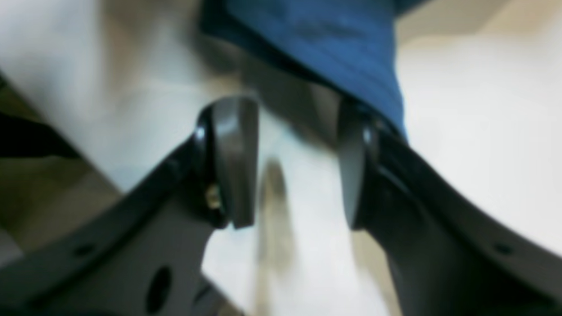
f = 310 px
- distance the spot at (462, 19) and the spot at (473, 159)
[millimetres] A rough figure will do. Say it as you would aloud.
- Fifty-four millimetres
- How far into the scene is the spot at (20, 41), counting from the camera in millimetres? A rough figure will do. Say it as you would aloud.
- One hundred eighty-three millimetres
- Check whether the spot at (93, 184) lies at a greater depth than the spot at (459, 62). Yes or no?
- Yes
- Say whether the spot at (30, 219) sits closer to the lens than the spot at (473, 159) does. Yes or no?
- No
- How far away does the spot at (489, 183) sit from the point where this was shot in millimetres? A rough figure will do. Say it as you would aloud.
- One hundred thirteen millimetres
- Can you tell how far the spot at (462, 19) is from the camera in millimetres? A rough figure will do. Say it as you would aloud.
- One hundred twelve millimetres
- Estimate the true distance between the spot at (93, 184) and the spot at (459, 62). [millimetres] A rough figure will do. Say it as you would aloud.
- One thousand three hundred forty-six millimetres
